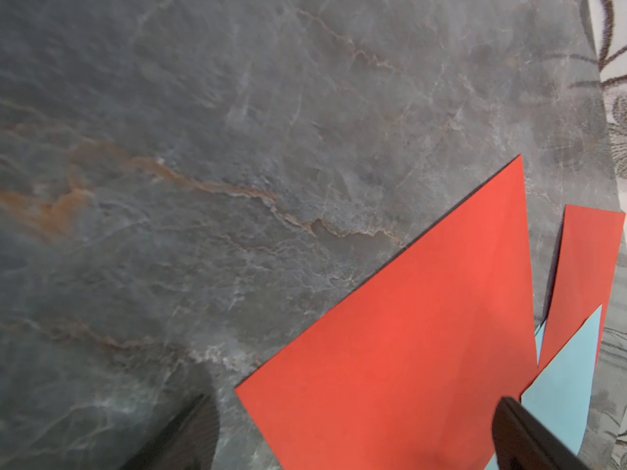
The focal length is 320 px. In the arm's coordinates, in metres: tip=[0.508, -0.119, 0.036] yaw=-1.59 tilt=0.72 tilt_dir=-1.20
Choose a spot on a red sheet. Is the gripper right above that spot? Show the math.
Red sheet: at (404, 347)
Where the gripper would land: (301, 369)
Offset right in the image: about 0.055 m
Offset up in the image: about -0.012 m, after correcting for the viewing angle (in raw pixels, the point is above the landing spot)
Image right, in the arm's axes = (cos(yaw), sin(yaw)) = (cos(-1.59), sin(-1.59)) = (-0.019, -1.000)
Image up, in the arm's axes = (-sin(yaw), cos(yaw)) = (1.000, -0.019)
Move = offset right * image right + offset up * image up = 0.055 * (-0.019, -1.000) + (-0.012) * (1.000, -0.019) = (-0.013, -0.055) m
New position = tip + move = (0.508, -0.119) + (-0.013, -0.055) = (0.495, -0.174) m
Length of the move = sqrt((-0.013)^2 + (-0.055)^2) = 0.057 m
Lined up (within 0.02 m)? 0.057 >= 0.02, so no
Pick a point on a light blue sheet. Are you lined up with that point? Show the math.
Light blue sheet: at (561, 386)
Where the gripper would land: (301, 369)
Offset right in the image: about 0.284 m
Offset up in the image: about -0.135 m
Image right, in the arm's axes = (cos(yaw), sin(yaw)) = (cos(-1.59), sin(-1.59)) = (-0.019, -1.000)
Image up, in the arm's axes = (-sin(yaw), cos(yaw)) = (1.000, -0.019)
Move = offset right * image right + offset up * image up = 0.284 * (-0.019, -1.000) + (-0.135) * (1.000, -0.019) = (-0.140, -0.281) m
New position = tip + move = (0.508, -0.119) + (-0.140, -0.281) = (0.368, -0.400) m
Length of the move = sqrt((-0.140)^2 + (-0.281)^2) = 0.314 m
Lined up (within 0.02 m)? 0.314 >= 0.02, so no
